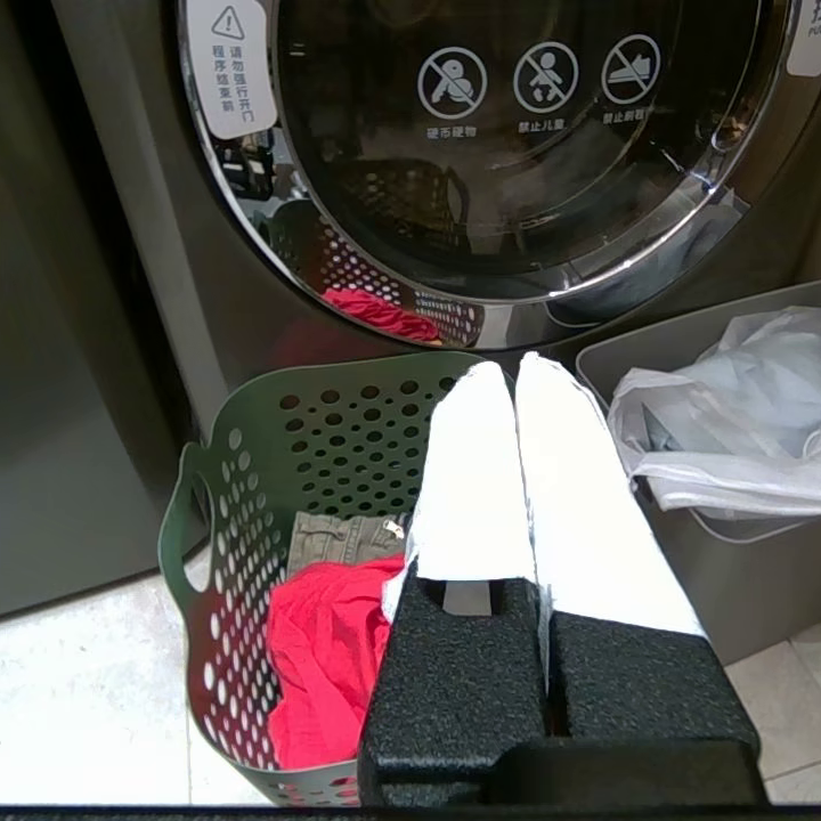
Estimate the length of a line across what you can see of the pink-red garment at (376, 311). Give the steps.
Actual size ≈ 12.1 cm
Opposite edges: (328, 289), (438, 339)
Size in the image = √((438 - 328)² + (339 - 289)²) = 121 px
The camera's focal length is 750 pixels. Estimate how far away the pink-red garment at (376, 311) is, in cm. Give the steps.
Depth = focal length × actual size / size in the image = 750 × 12.1 / 121 = 75.0 cm
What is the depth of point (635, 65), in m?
0.62
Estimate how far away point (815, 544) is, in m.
0.70
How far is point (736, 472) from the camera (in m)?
0.62
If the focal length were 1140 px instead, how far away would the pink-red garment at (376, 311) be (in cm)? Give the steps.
Depth = focal length × actual size / size in the image = 1140 × 12.1 / 121 = 114.0 cm
